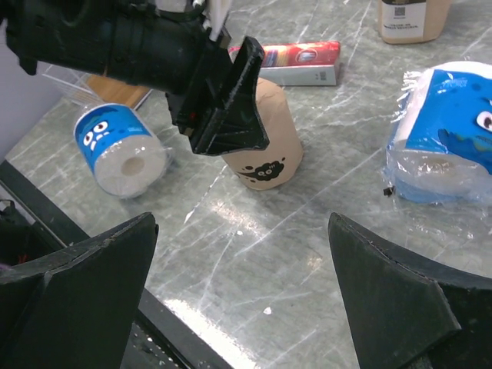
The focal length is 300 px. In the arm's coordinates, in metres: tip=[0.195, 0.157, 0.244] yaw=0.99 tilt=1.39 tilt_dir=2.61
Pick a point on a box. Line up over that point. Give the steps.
Box: pixel (311, 63)
Going straight down, the gripper lands at: (311, 294)
Error right in the picture ≈ 0.038 m
Error up in the picture ≈ 0.331 m
Picture right, in the arm's axes = (cos(yaw), sin(yaw)) = (cos(0.99), sin(0.99)) = (0.549, 0.836)
Picture up, in the arm's axes = (-sin(yaw), cos(yaw)) = (-0.836, 0.549)
Move = error right * picture right + error up * picture up = 0.038 * (0.549, 0.836) + 0.331 * (-0.836, 0.549) = (-0.256, 0.213) m
New position = tip + move = (0.195, 0.157) + (-0.256, 0.213) = (-0.061, 0.370) m
Distance to move = sqrt((-0.256)^2 + 0.213^2) = 0.333 m
Lined up before moving (within 0.02 m)? 0.333 >= 0.02, so no
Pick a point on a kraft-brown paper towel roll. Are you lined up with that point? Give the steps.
Kraft-brown paper towel roll: pixel (264, 169)
Going straight down, the gripper lands at: (311, 294)
Error right in the picture ≈ -0.039 m
Error up in the picture ≈ 0.145 m
Picture right, in the arm's axes = (cos(yaw), sin(yaw)) = (cos(0.99), sin(0.99)) = (0.549, 0.836)
Picture up, in the arm's axes = (-sin(yaw), cos(yaw)) = (-0.836, 0.549)
Move = error right * picture right + error up * picture up = -0.039 * (0.549, 0.836) + 0.145 * (-0.836, 0.549) = (-0.143, 0.047) m
New position = tip + move = (0.195, 0.157) + (-0.143, 0.047) = (0.052, 0.204) m
Distance to move = sqrt((-0.143)^2 + 0.047^2) = 0.151 m
Lined up (within 0.02 m)? 0.151 >= 0.02, so no
